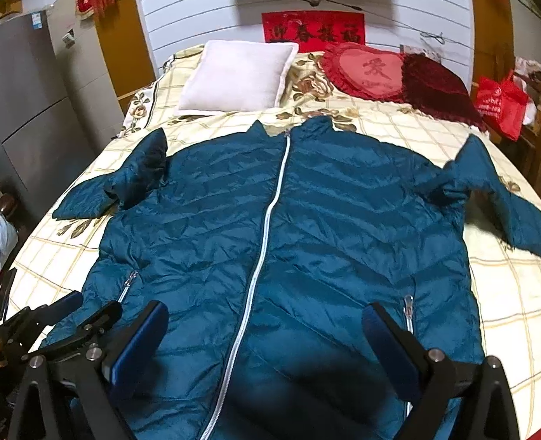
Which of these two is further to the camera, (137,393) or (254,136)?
(254,136)

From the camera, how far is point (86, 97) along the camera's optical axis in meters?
1.138

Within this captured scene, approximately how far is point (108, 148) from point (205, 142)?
0.444 meters

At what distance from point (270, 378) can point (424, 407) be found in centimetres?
16.3

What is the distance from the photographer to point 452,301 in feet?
0.628

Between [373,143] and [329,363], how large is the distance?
410 mm

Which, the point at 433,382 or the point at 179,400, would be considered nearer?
the point at 433,382

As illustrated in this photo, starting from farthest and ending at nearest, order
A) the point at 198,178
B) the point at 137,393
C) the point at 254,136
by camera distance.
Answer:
the point at 254,136 > the point at 198,178 > the point at 137,393

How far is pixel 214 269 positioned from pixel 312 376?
0.160 m

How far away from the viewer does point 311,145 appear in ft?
1.482

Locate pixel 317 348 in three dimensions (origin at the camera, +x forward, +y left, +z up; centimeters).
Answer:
(18.4, -4.2, -11.2)

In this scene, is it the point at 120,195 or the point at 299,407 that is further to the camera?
the point at 120,195

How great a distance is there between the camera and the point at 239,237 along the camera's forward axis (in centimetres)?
29.4

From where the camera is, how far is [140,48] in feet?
3.044

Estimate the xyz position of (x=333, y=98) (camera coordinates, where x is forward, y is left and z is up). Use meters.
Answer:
(0.901, -0.271, 0.524)

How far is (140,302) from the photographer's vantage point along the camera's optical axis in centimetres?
25.0

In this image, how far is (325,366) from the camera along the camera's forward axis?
17.1cm

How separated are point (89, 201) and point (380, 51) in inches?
49.99

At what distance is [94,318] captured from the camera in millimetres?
141

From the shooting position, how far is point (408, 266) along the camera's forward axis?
0.774 ft

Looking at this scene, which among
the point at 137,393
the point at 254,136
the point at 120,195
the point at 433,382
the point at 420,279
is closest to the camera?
the point at 433,382

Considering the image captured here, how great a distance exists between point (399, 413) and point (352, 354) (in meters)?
0.077

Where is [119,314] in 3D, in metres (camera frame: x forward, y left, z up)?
(0.168, 0.135, -0.082)
